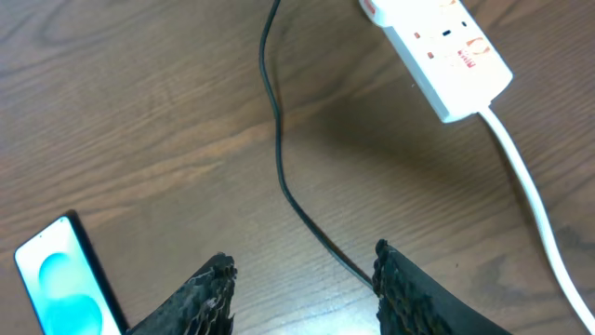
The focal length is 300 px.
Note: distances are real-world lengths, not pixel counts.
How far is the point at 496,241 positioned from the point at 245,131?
0.245m

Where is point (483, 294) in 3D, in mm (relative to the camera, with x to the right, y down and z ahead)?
(156, 106, 246)

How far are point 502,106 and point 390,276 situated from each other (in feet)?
0.861

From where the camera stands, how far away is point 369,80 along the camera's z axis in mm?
292

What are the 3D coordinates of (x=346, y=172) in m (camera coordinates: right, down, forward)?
(0.048, 0.006, 0.280)

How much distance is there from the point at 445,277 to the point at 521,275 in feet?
0.191

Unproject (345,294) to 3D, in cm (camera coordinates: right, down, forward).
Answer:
(4.4, 11.2, 26.3)

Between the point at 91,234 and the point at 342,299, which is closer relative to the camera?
the point at 342,299

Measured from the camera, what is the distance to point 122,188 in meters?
0.313

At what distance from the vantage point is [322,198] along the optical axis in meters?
0.279

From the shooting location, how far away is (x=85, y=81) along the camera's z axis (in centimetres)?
34.3

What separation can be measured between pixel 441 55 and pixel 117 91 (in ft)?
1.092

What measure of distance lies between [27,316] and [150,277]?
0.139 meters

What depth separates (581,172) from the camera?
0.249 m

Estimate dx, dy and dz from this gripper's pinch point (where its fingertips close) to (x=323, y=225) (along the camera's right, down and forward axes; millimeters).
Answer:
(26, 20, 180)

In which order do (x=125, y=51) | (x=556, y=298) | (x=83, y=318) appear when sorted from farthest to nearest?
(x=125, y=51) → (x=83, y=318) → (x=556, y=298)

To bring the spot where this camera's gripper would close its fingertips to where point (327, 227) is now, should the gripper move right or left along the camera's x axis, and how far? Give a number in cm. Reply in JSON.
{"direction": "right", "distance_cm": 3.0}

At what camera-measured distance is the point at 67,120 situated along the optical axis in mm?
337

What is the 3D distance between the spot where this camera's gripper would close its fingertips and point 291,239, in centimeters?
18.6

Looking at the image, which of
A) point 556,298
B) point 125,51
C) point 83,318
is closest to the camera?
point 556,298

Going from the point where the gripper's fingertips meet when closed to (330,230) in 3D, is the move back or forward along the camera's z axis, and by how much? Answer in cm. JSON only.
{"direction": "forward", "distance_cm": 17.8}

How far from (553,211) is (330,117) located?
20.4 centimetres

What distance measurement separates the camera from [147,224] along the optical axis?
0.302 m

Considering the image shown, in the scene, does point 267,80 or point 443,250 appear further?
point 267,80

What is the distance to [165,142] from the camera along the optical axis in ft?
1.031

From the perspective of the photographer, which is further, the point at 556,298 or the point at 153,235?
the point at 153,235

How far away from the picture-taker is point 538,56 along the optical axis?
0.888 ft
